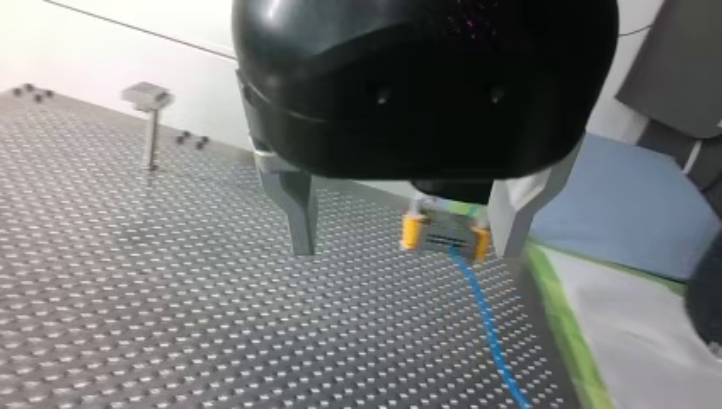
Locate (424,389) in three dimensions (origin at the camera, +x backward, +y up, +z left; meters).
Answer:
(-0.482, -0.157, -0.054)

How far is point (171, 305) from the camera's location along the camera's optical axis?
0.48 meters

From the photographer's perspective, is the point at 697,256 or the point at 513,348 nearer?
the point at 513,348

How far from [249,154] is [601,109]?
1.04 meters

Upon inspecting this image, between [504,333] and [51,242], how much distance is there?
1.607ft

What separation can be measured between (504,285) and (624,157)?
2.461ft

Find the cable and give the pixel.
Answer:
(484, 321)

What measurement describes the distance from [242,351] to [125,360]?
0.09 m

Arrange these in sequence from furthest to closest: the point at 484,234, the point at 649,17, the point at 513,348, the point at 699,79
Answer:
the point at 649,17
the point at 699,79
the point at 513,348
the point at 484,234

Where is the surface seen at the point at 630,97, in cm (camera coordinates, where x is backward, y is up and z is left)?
(-135.9, 32.0, -69.1)

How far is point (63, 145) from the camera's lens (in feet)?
2.22

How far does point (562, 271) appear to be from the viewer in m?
0.81

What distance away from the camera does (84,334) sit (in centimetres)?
41.9

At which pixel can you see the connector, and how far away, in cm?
(443,239), 38.8 cm

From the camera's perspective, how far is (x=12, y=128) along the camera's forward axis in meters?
0.67

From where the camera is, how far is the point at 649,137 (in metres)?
1.40

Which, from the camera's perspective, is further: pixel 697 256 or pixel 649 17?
pixel 649 17

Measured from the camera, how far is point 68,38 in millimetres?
1185

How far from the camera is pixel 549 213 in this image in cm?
101.6

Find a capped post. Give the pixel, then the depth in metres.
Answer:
[150, 120], 0.648 metres
